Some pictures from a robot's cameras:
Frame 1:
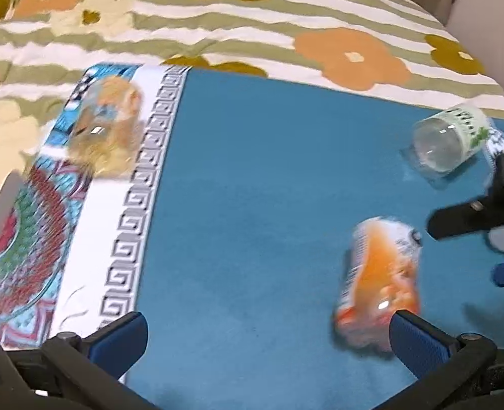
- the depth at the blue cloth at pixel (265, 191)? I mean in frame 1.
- 34.0cm or so.
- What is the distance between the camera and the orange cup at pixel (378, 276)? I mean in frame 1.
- The depth is 24.1cm.
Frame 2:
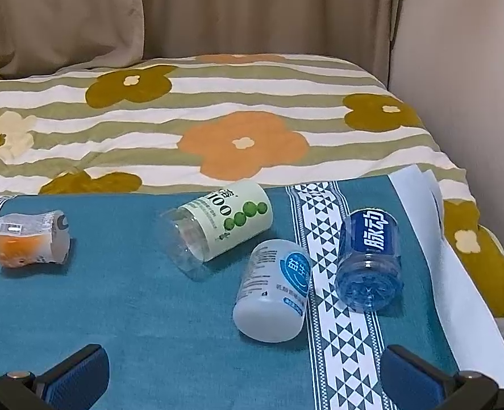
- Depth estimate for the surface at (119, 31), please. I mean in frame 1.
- Estimated at 82.6cm.
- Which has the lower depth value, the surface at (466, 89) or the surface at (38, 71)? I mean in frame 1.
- Should be the surface at (38, 71).
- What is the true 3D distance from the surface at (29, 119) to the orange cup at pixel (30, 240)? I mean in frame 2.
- I'd say 85.8cm.
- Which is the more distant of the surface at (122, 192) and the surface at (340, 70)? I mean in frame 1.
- Looks like the surface at (340, 70).
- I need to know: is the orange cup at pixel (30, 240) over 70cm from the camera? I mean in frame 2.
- no
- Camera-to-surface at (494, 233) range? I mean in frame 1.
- The depth is 31.7cm.
